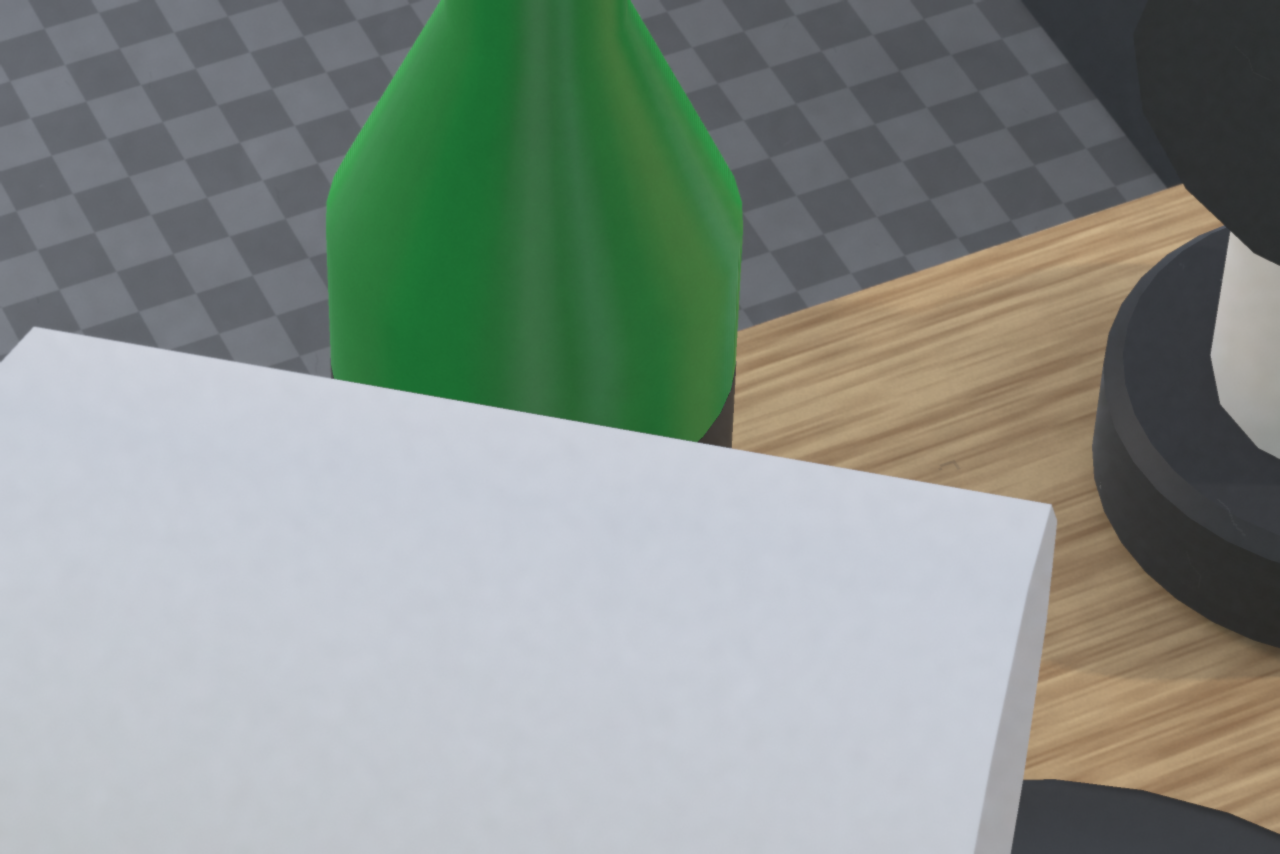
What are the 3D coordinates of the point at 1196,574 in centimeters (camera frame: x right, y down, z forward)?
(12.1, 3.2, 103.0)

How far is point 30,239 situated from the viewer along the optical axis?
6.588 ft

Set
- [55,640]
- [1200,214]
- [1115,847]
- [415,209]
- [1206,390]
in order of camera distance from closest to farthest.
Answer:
1. [55,640]
2. [415,209]
3. [1115,847]
4. [1206,390]
5. [1200,214]

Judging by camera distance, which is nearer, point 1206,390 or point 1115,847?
point 1115,847

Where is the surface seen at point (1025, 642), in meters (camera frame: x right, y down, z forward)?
(0.039, 0.022, 0.478)

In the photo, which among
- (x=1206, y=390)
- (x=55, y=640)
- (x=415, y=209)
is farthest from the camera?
(x=1206, y=390)

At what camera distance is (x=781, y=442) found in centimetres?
107.4

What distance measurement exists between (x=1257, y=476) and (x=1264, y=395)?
1.8 centimetres

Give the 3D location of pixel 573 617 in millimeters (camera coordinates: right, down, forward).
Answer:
(-6, 18, 458)

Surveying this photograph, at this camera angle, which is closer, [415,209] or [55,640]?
[55,640]

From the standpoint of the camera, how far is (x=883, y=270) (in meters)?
2.01

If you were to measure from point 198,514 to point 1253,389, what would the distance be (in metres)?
0.58

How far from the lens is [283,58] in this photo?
208.8 centimetres

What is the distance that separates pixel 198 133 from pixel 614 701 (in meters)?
1.62

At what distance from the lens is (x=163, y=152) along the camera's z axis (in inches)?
80.55

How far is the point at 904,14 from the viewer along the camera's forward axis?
211.6cm

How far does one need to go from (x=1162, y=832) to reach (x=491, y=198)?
23.8 cm

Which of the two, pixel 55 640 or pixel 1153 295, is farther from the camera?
pixel 1153 295

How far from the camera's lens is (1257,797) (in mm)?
1007

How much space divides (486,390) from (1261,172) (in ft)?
0.65

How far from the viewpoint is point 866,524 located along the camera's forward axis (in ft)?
1.55

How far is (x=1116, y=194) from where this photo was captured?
2.04 meters

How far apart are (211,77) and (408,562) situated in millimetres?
1633
